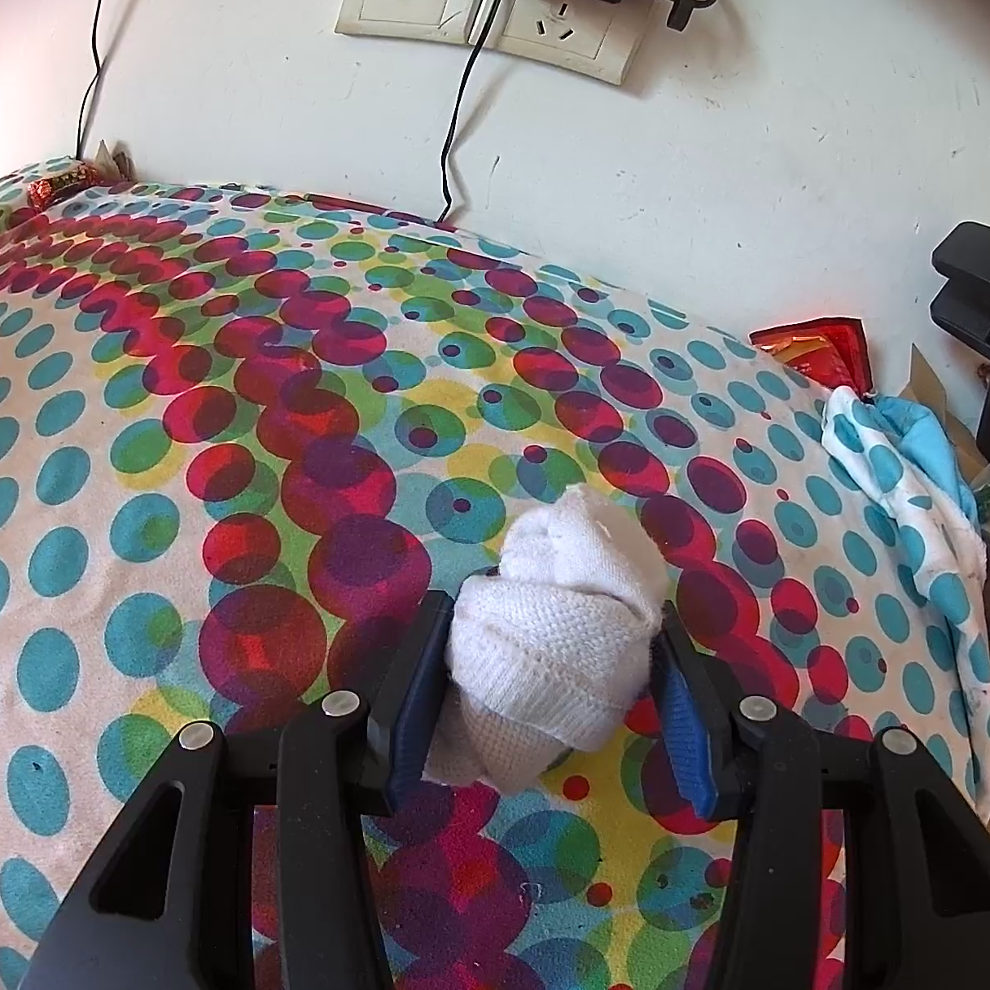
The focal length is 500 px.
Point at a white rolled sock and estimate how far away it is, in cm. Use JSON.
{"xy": [549, 649], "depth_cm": 8.2}
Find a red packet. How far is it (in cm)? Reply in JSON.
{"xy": [818, 347], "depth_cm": 26.6}
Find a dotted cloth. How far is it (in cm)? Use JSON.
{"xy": [183, 462], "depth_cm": 12.8}
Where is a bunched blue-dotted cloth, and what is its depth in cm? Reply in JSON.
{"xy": [908, 486], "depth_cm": 19.0}
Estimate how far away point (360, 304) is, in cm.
20.0
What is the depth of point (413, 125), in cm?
22.5
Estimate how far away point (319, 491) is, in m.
0.14
